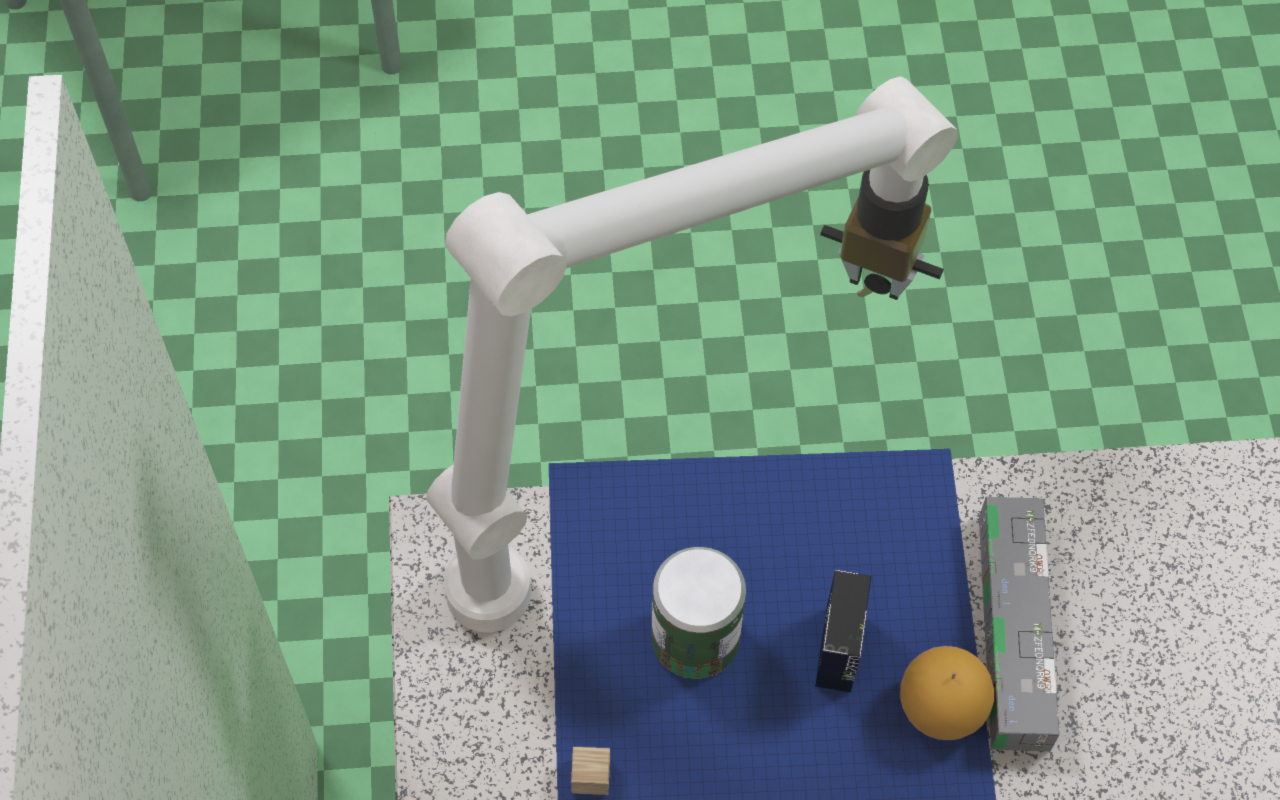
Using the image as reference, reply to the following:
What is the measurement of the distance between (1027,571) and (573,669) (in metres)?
0.388

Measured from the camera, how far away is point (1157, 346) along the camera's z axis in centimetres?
264.9

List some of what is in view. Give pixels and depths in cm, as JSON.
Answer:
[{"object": "can", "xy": [697, 612], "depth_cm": 165.3}, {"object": "block", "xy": [590, 770], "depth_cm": 167.4}]

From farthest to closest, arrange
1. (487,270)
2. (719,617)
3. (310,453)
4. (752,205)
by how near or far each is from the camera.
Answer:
(310,453) > (719,617) > (752,205) > (487,270)

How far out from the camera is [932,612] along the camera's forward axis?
1.774 m

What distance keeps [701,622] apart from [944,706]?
0.207m

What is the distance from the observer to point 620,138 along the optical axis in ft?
9.174

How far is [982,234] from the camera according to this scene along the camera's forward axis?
8.949 feet

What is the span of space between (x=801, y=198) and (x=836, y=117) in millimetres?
141

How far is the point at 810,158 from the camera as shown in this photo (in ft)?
4.961

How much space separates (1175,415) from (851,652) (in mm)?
1074

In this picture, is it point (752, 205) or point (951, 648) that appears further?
point (951, 648)

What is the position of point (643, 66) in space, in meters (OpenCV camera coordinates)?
(0.005, -0.455, 2.854)

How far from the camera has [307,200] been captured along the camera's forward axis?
2745mm

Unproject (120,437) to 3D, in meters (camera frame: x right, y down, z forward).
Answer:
(-0.349, 0.025, 1.404)

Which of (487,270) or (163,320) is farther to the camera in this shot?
(163,320)

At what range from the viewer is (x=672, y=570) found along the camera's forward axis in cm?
167.0

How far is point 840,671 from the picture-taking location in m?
1.702
